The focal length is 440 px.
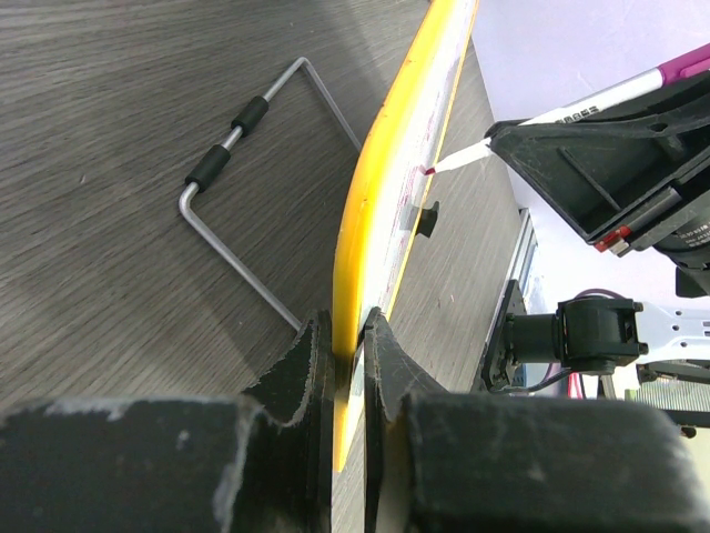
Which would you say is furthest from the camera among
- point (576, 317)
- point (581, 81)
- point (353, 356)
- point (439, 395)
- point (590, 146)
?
point (581, 81)

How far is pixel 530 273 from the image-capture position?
0.76m

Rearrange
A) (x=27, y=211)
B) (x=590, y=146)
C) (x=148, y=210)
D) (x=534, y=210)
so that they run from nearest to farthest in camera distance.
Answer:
(x=27, y=211)
(x=148, y=210)
(x=590, y=146)
(x=534, y=210)

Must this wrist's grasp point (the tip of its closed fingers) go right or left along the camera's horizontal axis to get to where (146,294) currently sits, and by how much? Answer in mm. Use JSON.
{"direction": "left", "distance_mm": 85}

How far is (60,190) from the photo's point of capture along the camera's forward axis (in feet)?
0.53

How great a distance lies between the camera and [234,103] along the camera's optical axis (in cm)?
23.8

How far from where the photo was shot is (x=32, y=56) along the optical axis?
6.27 inches

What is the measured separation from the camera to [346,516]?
0.27 meters

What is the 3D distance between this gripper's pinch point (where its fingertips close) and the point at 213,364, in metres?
0.09

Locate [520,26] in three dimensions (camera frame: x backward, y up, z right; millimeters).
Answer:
(-621, 350, 237)

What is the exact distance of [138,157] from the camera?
0.619 feet

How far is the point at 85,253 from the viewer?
166 mm

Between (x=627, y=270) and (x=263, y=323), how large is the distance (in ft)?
2.54

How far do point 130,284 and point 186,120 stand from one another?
8.6 cm

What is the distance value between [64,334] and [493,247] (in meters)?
0.54

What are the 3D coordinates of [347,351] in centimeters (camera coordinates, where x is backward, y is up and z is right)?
(-11.0, -2.1, -0.2)

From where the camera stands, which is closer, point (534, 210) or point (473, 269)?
point (473, 269)

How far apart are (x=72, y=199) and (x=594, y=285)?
870 mm

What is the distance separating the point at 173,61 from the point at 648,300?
0.88m

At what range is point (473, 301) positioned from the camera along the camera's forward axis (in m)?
0.51

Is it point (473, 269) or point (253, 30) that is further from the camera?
point (473, 269)

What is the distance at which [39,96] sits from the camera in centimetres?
15.9

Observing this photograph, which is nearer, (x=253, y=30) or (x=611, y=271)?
(x=253, y=30)

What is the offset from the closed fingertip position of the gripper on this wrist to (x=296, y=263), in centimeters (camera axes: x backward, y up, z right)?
(-11.4, 2.1, -3.2)

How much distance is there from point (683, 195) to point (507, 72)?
0.51 m

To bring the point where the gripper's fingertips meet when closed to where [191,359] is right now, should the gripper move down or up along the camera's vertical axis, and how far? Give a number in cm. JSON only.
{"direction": "down", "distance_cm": 2.3}

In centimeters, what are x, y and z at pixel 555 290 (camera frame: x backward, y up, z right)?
(-86.0, -4.2, 39.5)
